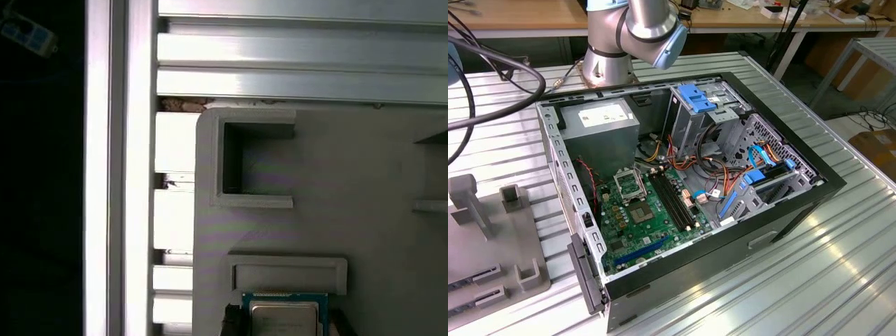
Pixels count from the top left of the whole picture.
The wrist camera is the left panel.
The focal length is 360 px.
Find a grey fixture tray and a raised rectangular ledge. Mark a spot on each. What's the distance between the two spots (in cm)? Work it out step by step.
Grey fixture tray: at (389, 230), depth: about 17.9 cm
Raised rectangular ledge: at (289, 274), depth: about 17.1 cm
Difference across the image: about 5.5 cm
Depth difference = 17.9 - 17.1 = 0.8 cm
Total distance = sqrt(difference across the image^2 + depth difference^2) = sqrt(5.5^2 + 0.8^2) = 5.6 cm
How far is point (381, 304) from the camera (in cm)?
18.1
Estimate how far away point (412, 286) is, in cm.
18.0
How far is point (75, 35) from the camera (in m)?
1.001
